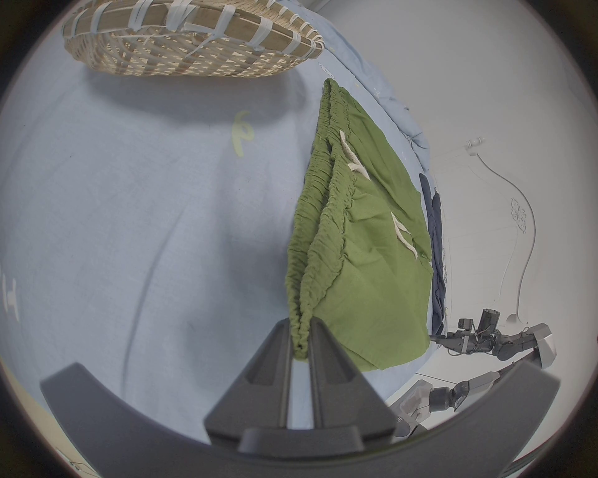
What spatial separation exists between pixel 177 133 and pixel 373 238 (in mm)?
190

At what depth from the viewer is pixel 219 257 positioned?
92 millimetres

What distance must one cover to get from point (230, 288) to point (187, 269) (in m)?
0.028

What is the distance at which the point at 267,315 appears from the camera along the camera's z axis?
0.104 m

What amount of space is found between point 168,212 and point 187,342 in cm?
7.5

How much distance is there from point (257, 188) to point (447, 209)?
4.228 ft

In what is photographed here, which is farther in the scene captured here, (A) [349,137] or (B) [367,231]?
(A) [349,137]

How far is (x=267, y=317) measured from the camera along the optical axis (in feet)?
0.340

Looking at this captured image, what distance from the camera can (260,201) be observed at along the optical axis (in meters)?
0.116

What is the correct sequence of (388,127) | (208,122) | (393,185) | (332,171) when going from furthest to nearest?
1. (388,127)
2. (393,185)
3. (332,171)
4. (208,122)

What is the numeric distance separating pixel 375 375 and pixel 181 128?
1.155 feet

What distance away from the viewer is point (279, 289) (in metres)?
0.114

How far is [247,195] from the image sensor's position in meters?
0.110

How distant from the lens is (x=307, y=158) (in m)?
0.152

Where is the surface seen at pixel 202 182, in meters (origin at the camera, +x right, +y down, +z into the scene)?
(-0.063, -0.036, 0.091)

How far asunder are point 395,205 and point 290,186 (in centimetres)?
18.1

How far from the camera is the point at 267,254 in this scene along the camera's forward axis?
0.113 m

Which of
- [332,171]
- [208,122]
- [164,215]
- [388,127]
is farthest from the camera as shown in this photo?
[388,127]

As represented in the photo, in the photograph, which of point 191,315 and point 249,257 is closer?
point 191,315

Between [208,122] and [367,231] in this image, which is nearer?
[208,122]

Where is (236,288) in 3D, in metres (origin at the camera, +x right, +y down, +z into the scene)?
(-0.040, 0.031, 0.095)

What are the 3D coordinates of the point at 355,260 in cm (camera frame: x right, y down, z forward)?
(4.5, 1.8, 12.6)

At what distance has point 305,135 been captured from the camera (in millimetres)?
158
